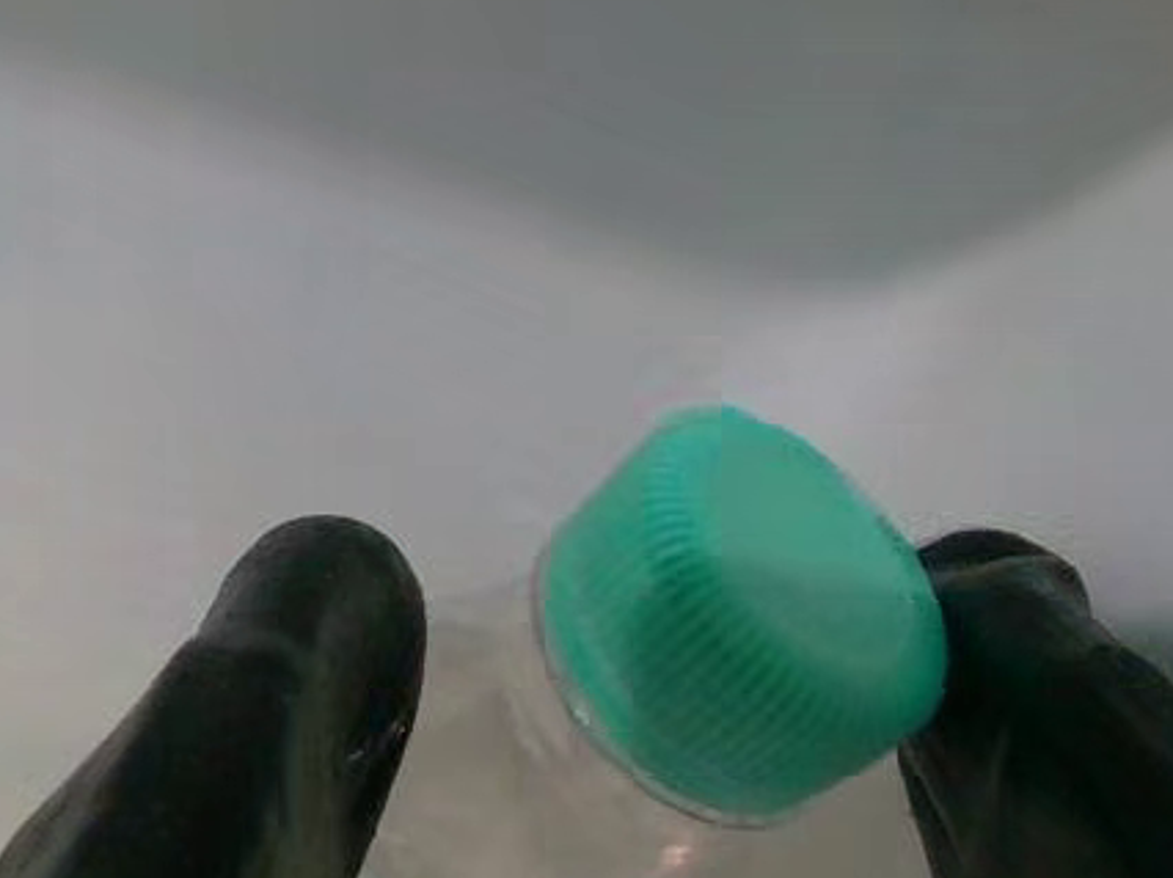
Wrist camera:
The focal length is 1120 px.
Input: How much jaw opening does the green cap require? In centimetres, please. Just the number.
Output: 3.0
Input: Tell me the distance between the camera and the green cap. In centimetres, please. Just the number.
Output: 8.0
